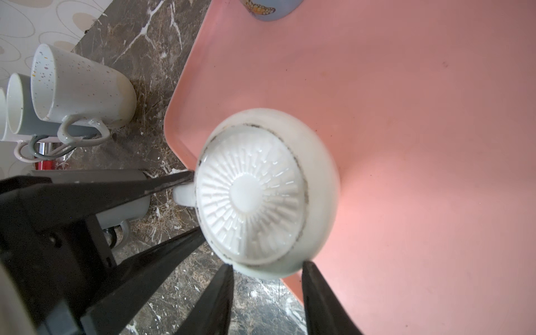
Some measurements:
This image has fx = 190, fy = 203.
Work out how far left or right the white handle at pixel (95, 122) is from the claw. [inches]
Probably 9.5 inches left.
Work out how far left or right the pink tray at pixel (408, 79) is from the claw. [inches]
Probably 4.2 inches right.
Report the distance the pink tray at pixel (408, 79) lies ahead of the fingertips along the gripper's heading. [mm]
88 millimetres from the fingertips.
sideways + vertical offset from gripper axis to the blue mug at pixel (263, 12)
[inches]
In the gripper frame, pointing the fingers straight at the blue mug at pixel (263, 12) calls for a shift of 0.1 inches left and 5.1 inches up.
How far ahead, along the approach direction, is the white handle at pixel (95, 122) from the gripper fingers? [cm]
The white handle at pixel (95, 122) is 20.4 centimetres ahead.
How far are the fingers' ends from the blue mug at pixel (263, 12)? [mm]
I estimate 205 millimetres.
